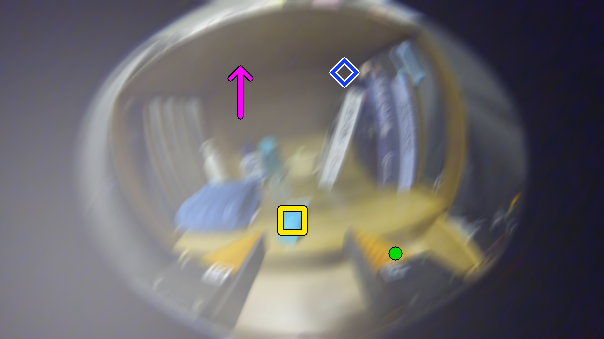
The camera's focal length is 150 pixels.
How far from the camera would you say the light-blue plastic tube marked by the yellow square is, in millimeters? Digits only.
216
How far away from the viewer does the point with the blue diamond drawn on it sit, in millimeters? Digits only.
380
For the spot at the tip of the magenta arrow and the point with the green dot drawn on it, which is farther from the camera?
spot at the tip of the magenta arrow
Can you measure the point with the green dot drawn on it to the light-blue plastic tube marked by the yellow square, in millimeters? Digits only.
156
